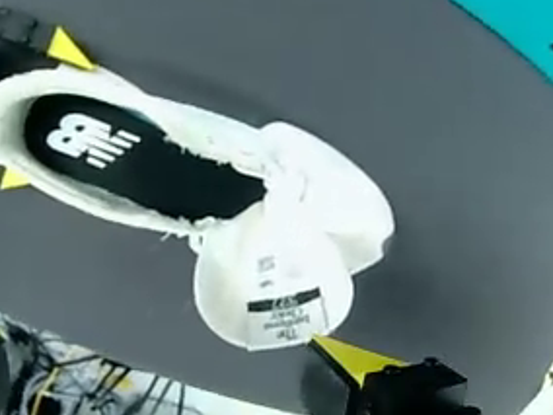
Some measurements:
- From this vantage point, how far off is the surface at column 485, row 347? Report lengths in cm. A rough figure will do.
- It's 41 cm away.
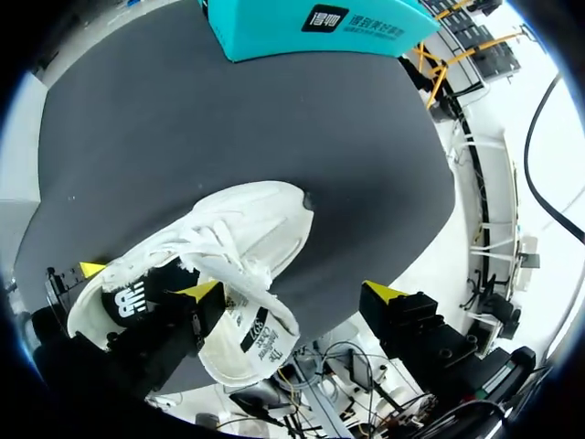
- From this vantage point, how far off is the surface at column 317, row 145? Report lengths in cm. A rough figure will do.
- It's 24 cm away.
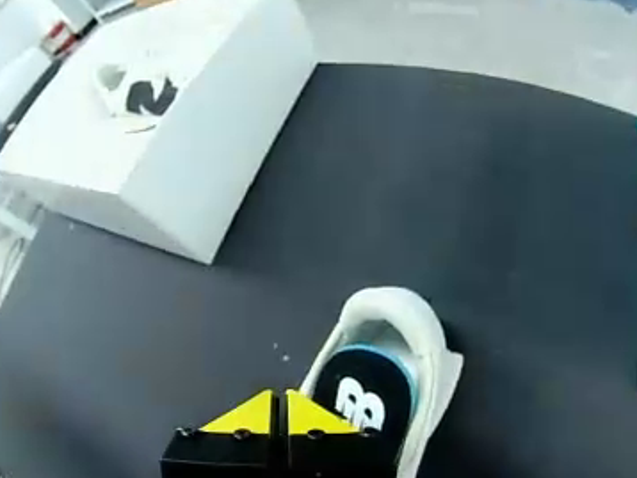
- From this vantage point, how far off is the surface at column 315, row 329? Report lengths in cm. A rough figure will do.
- It's 30 cm away.
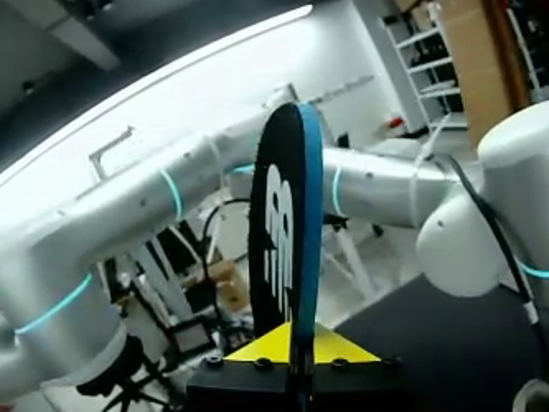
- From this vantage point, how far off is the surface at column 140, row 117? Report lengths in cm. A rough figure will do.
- It's 444 cm away.
